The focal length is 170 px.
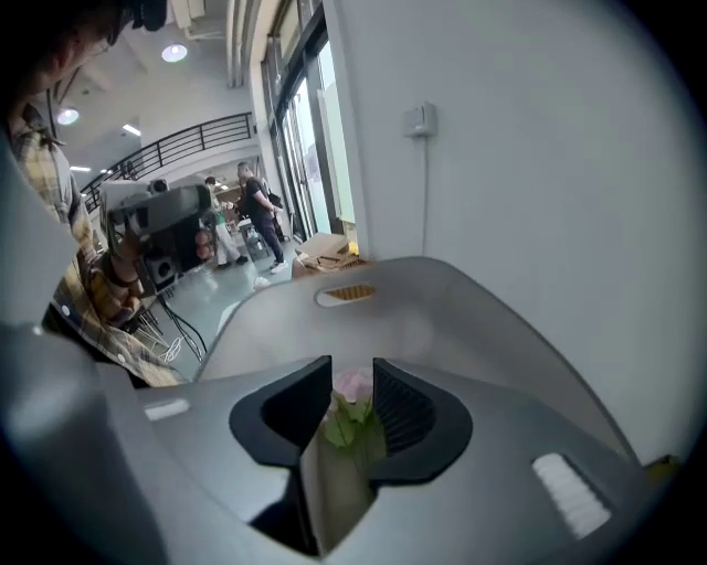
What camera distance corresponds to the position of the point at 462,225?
0.367 m

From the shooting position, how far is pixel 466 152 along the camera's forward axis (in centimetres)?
27.9

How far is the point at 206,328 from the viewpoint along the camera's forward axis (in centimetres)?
169.0

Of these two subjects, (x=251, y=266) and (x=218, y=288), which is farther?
(x=251, y=266)

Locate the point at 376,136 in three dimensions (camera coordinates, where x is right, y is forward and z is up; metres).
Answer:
(0.078, 0.467, 0.475)

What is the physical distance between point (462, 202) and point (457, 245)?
0.112 metres

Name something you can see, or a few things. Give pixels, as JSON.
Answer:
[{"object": "flowers", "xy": [351, 401]}]

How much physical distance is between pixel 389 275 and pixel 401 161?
425mm

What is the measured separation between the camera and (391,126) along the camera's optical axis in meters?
0.402

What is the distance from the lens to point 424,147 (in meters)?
0.357

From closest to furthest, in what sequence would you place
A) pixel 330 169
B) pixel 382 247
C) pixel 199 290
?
pixel 382 247 < pixel 330 169 < pixel 199 290

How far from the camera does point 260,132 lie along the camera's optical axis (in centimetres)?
271.2

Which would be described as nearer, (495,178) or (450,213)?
(495,178)

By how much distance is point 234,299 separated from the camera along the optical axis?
7.070ft

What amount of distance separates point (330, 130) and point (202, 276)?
3831mm

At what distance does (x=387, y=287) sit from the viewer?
0.219 metres

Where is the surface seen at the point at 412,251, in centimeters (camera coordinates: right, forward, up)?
(20.4, 55.1, 8.6)

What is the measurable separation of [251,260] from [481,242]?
151.40 inches
